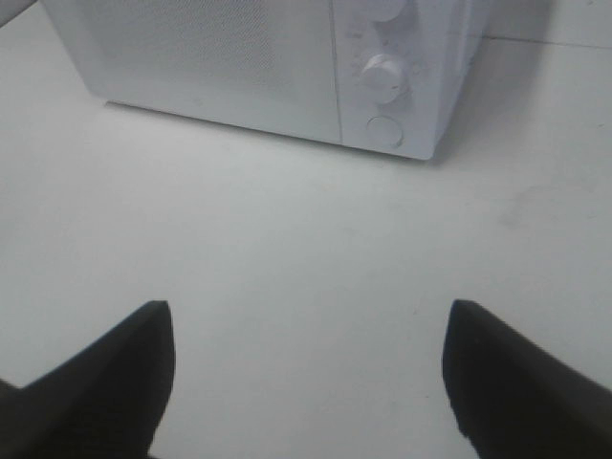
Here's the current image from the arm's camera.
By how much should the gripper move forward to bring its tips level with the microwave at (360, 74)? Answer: approximately 33.2 cm
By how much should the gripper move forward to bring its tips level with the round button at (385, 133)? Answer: approximately 35.1 cm
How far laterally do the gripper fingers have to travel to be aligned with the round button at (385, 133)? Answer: right: 8.4 cm
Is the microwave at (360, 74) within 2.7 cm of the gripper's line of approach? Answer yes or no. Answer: no
